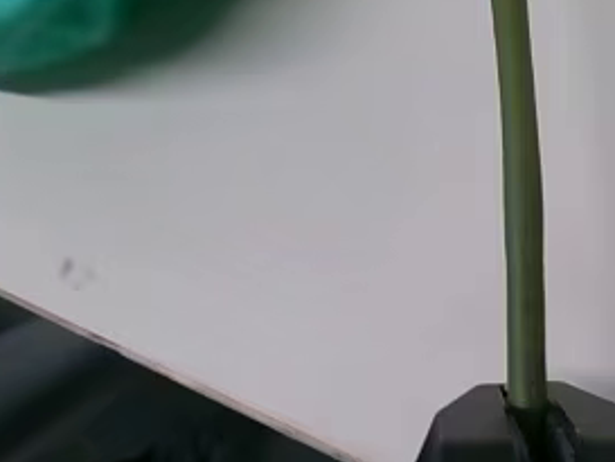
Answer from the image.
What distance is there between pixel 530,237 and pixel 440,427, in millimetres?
27 millimetres
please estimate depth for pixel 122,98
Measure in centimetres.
17.7 centimetres
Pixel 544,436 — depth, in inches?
3.0 inches
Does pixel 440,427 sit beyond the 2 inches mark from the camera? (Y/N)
Y
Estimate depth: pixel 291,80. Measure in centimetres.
15.3 centimetres
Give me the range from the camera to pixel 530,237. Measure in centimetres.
9.4 centimetres
